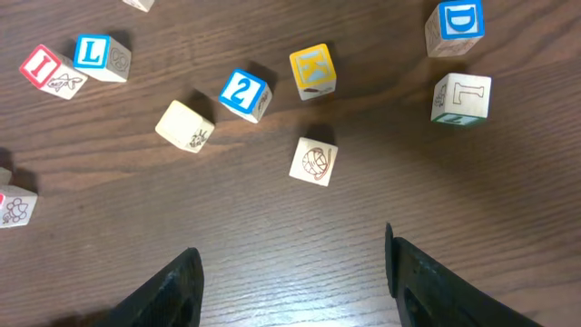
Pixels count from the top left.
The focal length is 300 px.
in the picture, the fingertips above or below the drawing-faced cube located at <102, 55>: Below
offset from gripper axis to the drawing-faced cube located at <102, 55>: Left: 15.8 cm, up: 5.1 cm
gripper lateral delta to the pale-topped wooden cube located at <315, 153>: Right: 2.0 cm
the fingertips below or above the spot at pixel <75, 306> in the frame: Above
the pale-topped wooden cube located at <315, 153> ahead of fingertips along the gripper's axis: 13.2 cm
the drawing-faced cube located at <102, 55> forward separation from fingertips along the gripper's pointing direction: 18.8 cm
